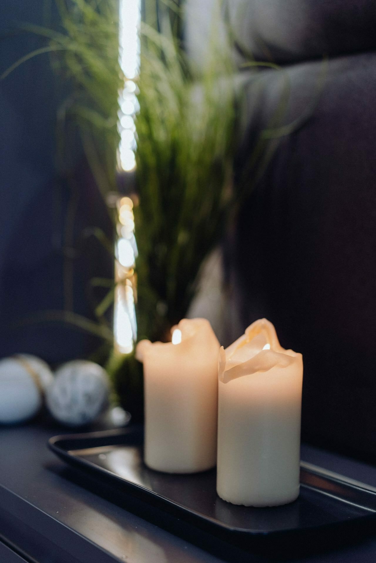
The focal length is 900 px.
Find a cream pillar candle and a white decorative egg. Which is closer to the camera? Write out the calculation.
Cream pillar candle: pixel (259, 420), depth ≈ 66.1 cm
White decorative egg: pixel (77, 393), depth ≈ 88.3 cm
Depths: 66.1 < 88.3
Answer: cream pillar candle
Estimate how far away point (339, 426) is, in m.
0.821
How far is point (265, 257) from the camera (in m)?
0.900
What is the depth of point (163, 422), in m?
0.741
